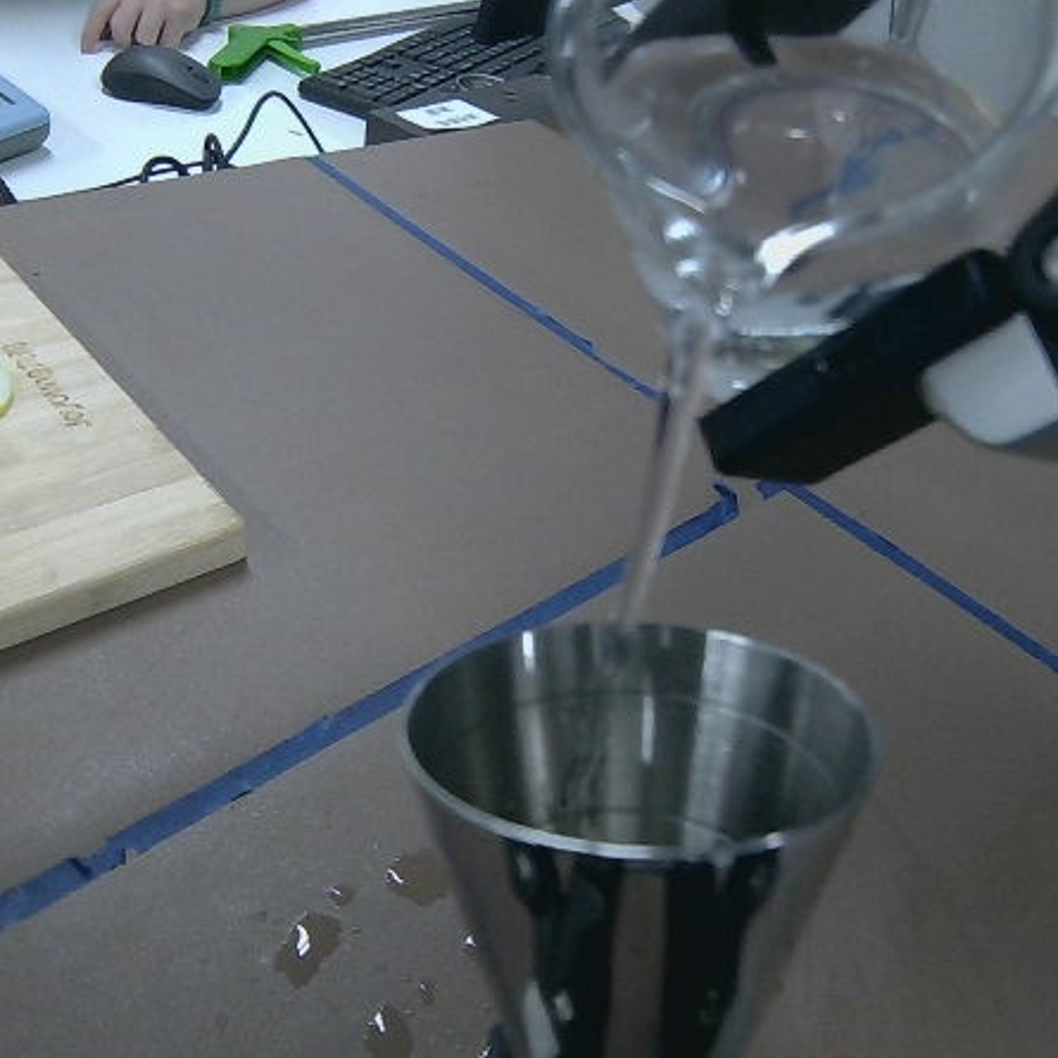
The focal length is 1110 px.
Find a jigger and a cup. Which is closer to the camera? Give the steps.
Jigger: pixel (645, 790), depth ≈ 14.4 cm
Cup: pixel (800, 120), depth ≈ 11.5 cm
Compare the depths: 11.5 < 14.4
Answer: cup
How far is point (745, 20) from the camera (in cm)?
12.3
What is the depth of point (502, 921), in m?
0.104
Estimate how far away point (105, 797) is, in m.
0.333
